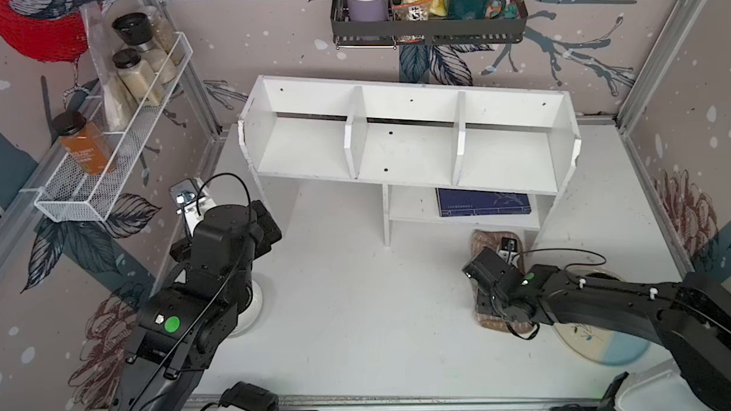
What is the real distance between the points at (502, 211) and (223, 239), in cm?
57.2
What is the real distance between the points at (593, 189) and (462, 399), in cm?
59.7
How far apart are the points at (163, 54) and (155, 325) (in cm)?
60.6
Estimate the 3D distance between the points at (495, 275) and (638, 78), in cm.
78.4
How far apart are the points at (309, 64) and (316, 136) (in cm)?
34.1
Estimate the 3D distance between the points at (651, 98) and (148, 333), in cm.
123.8
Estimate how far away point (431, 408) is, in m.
0.775
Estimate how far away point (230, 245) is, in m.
0.476
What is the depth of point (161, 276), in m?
0.995
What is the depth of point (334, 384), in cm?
80.4
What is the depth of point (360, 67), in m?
1.157
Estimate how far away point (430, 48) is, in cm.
113.1
